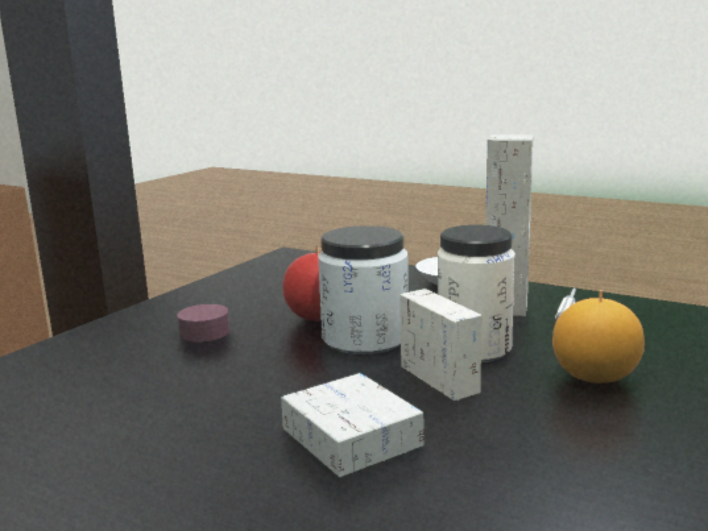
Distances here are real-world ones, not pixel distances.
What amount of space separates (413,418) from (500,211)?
12.62 inches

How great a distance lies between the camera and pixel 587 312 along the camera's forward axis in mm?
648

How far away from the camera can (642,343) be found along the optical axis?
2.123 ft

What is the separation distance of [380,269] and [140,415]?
0.825 feet

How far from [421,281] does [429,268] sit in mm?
24

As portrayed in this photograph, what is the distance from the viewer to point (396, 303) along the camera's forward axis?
2.438 ft

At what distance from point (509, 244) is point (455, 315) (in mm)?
106

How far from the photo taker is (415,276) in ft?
3.264

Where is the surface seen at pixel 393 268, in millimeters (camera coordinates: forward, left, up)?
(731, -39, -3)

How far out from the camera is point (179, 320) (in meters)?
0.805

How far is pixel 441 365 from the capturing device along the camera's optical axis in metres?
0.656

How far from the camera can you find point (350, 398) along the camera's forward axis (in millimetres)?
595

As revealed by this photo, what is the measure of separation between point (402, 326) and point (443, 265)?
0.068 meters

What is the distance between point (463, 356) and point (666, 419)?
0.170 meters

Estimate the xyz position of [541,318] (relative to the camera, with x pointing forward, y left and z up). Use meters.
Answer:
(0.830, -0.207, -0.058)

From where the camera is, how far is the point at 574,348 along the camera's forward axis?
2.113ft

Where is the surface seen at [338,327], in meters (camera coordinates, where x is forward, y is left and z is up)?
(0.746, 0.015, -0.061)

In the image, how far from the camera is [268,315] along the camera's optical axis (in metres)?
0.870
